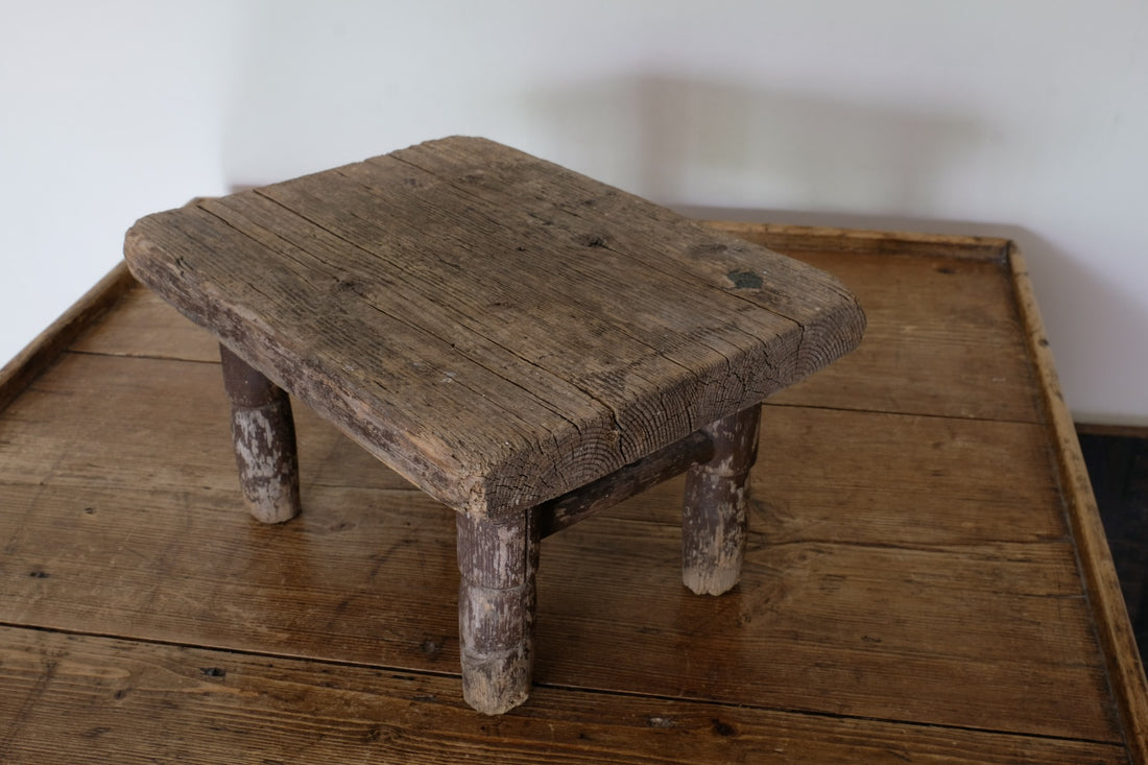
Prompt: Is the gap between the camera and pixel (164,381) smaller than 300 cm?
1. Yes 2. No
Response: 1

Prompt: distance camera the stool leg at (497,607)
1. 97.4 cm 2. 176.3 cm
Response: 1

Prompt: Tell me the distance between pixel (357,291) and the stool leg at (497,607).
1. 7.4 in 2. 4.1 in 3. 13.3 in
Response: 1

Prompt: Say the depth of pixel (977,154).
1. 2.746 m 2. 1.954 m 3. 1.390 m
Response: 3

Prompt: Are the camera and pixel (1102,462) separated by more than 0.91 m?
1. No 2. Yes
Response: 2

